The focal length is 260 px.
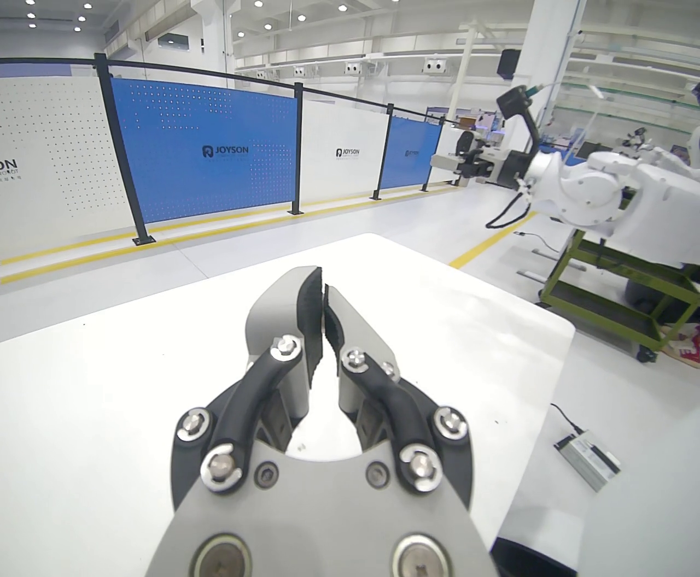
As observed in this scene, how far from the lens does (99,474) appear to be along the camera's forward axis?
239 millimetres

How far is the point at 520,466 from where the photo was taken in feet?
0.973

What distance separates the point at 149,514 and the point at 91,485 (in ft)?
0.231

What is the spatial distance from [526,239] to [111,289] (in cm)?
398.2

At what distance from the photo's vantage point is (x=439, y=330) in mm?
491

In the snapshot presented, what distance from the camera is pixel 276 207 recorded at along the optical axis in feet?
9.113

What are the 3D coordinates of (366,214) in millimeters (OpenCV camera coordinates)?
(401, -877, 2961)

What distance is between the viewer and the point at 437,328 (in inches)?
19.53

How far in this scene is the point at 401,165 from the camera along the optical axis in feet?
12.405

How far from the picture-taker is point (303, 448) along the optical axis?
285 millimetres

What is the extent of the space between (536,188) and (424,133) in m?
4.123

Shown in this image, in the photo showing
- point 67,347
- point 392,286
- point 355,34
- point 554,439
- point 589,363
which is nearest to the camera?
point 67,347

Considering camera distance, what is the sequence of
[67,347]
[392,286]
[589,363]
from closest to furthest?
1. [67,347]
2. [392,286]
3. [589,363]

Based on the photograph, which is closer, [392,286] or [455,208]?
[392,286]

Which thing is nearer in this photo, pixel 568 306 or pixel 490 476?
pixel 490 476

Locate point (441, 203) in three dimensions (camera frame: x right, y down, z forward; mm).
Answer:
(1620, -1295, 3794)

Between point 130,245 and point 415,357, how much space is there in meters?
2.130

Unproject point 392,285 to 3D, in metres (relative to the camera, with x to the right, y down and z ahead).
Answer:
(0.141, -0.014, 0.605)

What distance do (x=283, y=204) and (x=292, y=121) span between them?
79.7 cm

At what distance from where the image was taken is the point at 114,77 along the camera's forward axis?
139.6 centimetres

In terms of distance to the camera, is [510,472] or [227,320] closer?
[510,472]

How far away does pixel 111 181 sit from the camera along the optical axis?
163.3 centimetres

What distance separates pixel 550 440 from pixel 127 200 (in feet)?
8.873
